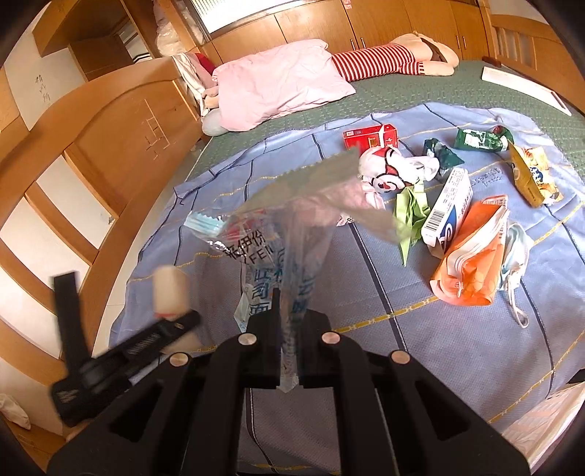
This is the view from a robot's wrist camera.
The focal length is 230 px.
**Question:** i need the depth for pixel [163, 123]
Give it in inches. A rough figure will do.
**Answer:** 25 inches

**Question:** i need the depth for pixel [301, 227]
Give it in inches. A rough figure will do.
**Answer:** 5 inches

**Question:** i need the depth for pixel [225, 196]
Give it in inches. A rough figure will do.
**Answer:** 18 inches

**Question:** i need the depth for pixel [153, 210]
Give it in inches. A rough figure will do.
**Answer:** 22 inches

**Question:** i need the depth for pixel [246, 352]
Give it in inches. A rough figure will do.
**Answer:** 3 inches

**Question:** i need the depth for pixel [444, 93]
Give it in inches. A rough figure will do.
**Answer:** 19 inches

